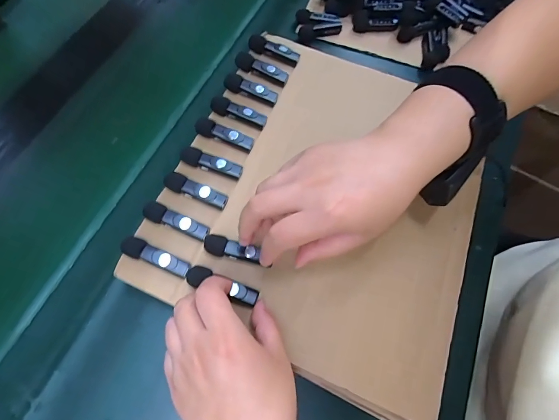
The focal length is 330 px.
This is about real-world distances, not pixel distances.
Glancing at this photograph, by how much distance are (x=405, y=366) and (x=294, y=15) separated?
497 mm

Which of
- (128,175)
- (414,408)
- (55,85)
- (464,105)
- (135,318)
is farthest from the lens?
(55,85)

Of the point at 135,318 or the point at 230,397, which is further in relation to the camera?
the point at 135,318

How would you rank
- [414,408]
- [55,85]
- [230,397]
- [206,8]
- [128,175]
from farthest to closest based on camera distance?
[206,8] > [55,85] > [128,175] > [414,408] > [230,397]

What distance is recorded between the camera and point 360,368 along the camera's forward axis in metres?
0.29

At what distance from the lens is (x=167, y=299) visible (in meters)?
0.28

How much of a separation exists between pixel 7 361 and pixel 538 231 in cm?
91.8

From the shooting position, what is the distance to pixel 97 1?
0.72 metres

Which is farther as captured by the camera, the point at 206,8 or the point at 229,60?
the point at 206,8

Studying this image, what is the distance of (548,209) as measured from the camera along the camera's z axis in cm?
72.0

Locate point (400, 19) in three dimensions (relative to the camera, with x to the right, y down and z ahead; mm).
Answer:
(175, -280, 506)

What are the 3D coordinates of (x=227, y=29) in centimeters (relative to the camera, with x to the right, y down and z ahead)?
(-11.8, -39.7, 72.0)

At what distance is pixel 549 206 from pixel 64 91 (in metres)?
0.96

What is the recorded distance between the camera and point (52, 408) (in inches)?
10.88

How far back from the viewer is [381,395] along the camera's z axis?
279 mm

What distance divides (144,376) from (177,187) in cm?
18.0

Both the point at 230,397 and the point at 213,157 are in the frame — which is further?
the point at 213,157

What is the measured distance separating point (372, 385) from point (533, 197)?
2.098 ft

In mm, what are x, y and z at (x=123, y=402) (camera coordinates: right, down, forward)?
(-143, 175, 288)

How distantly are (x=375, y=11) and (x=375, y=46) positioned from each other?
54 millimetres

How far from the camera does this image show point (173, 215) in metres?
0.30

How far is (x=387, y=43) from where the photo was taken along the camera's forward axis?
0.51 metres

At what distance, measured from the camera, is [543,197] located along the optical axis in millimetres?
715
